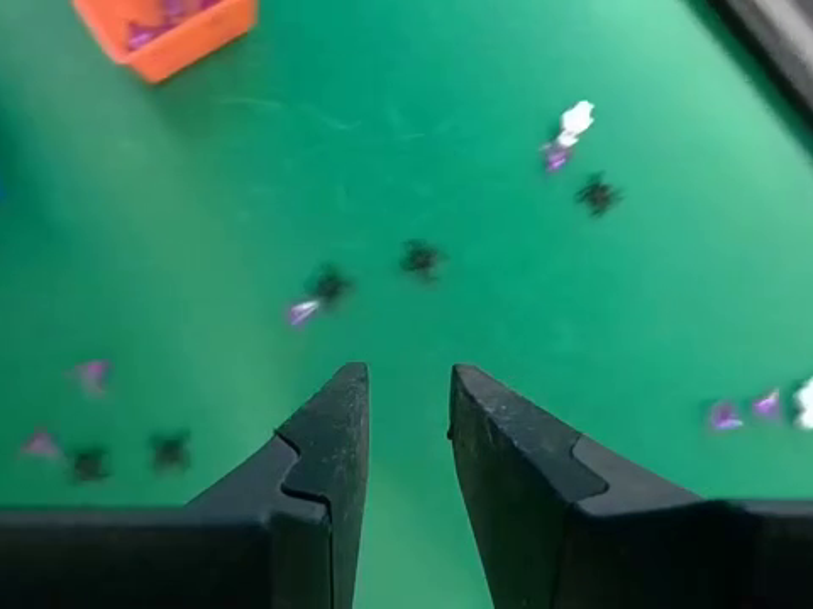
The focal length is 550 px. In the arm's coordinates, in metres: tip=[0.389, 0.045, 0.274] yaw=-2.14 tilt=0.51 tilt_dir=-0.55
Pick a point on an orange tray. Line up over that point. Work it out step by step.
Orange tray: pixel (156, 61)
Going straight down, the gripper lands at: (390, 387)
Offset right in the image ≈ -0.160 m
Offset up in the image ≈ 0.218 m
Image right, in the arm's axes = (cos(yaw), sin(yaw)) = (cos(-2.14), sin(-2.14)) = (-0.539, -0.842)
Image up, in the arm's axes = (-sin(yaw), cos(yaw)) = (0.842, -0.539)
Move = offset right × image right + offset up × image up = -0.160 × (-0.539, -0.842) + 0.218 × (0.842, -0.539) = (0.270, 0.017) m
New position = tip + move = (0.389, 0.045) + (0.270, 0.017) = (0.659, 0.062) m
Length of the move = √(0.270² + 0.017²) = 0.271 m
Lined up before the move (within 0.02 m)? 0.271 ≥ 0.02, so no
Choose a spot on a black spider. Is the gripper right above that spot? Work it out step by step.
Black spider: pixel (600, 195)
Going straight down, the gripper lands at: (390, 387)
Offset right in the image ≈ 0.158 m
Offset up in the image ≈ 0.141 m
Image right, in the arm's axes = (cos(yaw), sin(yaw)) = (cos(-2.14), sin(-2.14)) = (-0.539, -0.842)
Image up, in the arm's axes = (-sin(yaw), cos(yaw)) = (0.842, -0.539)
Move = offset right × image right + offset up × image up = 0.158 × (-0.539, -0.842) + 0.141 × (0.842, -0.539) = (0.034, -0.209) m
New position = tip + move = (0.389, 0.045) + (0.034, -0.209) = (0.423, -0.164) m
Length of the move = √(0.034² + (-0.209)²) = 0.212 m
Lined up (within 0.02 m)? 0.212 ≥ 0.02, so no
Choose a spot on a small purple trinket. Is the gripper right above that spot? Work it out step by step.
Small purple trinket: pixel (724, 413)
Going straight down, the gripper lands at: (390, 387)
Offset right in the image ≈ 0.239 m
Offset up in the image ≈ -0.019 m
Image right, in the arm's axes = (cos(yaw), sin(yaw)) = (cos(-2.14), sin(-2.14)) = (-0.539, -0.842)
Image up, in the arm's axes = (-sin(yaw), cos(yaw)) = (0.842, -0.539)
Move = offset right × image right + offset up × image up = 0.239 × (-0.539, -0.842) + (-0.019) × (0.842, -0.539) = (-0.145, -0.191) m
New position = tip + move = (0.389, 0.045) + (-0.145, -0.191) = (0.244, -0.146) m
Length of the move = √((-0.145)² + (-0.191)²) = 0.240 m
Lined up (within 0.02 m)? 0.240 ≥ 0.02, so no
